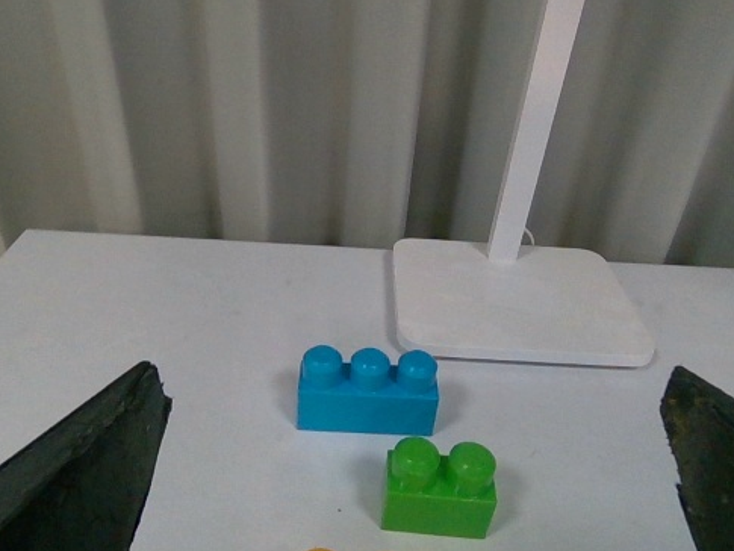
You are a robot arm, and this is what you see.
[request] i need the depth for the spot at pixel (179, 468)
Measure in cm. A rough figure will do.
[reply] Estimated at 39 centimeters.
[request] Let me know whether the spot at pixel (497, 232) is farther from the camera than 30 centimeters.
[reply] Yes.
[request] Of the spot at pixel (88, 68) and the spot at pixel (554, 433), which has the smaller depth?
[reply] The spot at pixel (554, 433) sits closer.
